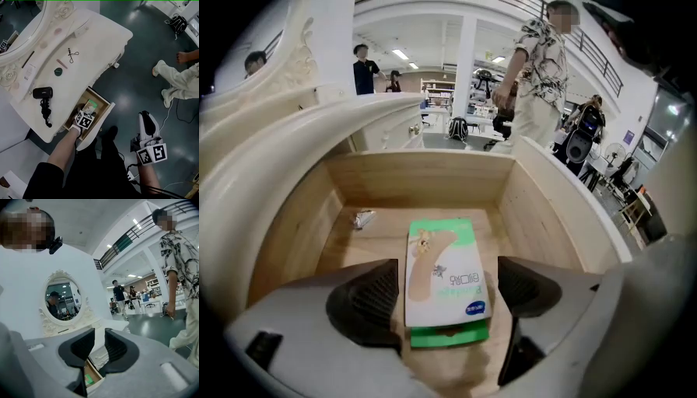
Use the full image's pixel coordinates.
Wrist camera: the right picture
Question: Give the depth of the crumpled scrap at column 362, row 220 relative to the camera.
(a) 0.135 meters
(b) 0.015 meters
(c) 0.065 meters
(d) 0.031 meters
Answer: a

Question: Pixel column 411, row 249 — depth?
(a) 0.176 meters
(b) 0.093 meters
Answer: b

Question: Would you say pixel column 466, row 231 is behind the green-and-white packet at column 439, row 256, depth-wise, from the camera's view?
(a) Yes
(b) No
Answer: a

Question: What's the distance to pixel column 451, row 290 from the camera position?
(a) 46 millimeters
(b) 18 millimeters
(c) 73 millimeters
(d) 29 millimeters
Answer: c

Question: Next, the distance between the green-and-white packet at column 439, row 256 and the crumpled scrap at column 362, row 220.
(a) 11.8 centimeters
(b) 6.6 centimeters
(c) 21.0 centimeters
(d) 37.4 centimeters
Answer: a

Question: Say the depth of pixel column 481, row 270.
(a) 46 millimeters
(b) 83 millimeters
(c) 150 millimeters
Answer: b

